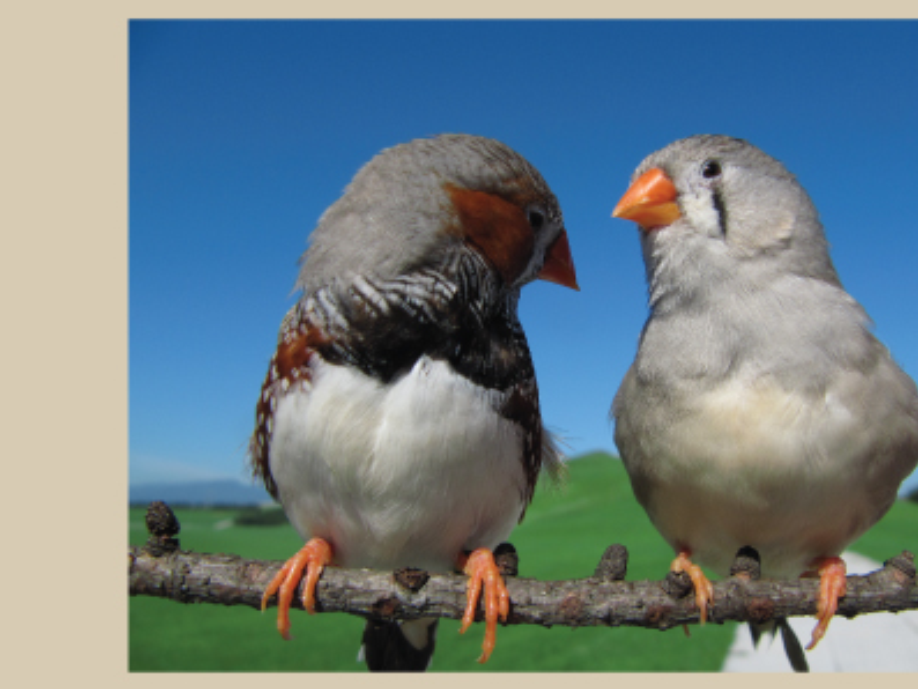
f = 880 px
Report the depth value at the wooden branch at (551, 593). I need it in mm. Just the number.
127
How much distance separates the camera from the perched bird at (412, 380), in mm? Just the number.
127
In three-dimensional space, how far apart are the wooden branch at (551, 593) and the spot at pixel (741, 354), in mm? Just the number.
45
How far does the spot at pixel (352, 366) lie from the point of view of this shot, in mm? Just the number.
129
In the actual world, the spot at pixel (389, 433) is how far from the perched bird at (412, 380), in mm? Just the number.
8
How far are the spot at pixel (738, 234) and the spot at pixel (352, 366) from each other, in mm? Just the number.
65
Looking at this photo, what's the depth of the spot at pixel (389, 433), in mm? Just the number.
126
